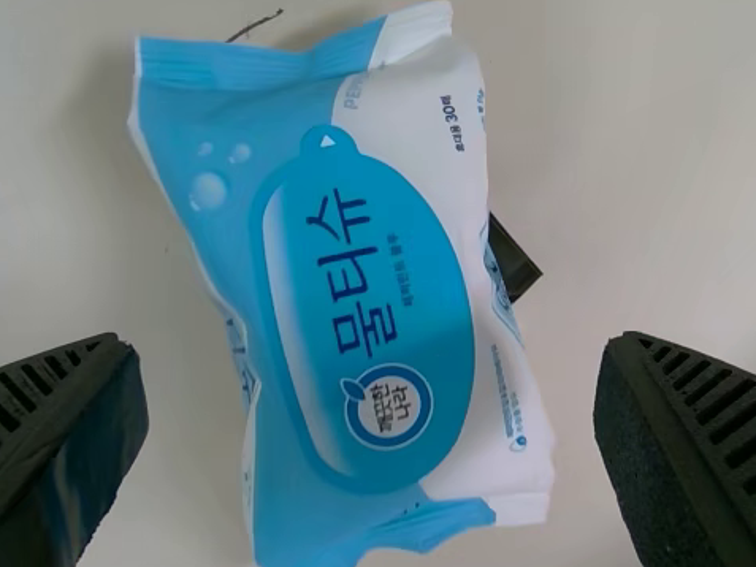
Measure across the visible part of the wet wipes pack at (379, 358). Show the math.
Real size ≈ 13.5 cm
Endpoints: (291, 52), (434, 545)
Apparent size = √((434 − 291)² + (545 − 52)²) = 513 px
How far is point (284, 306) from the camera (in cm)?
13.3
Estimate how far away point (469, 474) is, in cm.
14.6
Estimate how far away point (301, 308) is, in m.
0.133
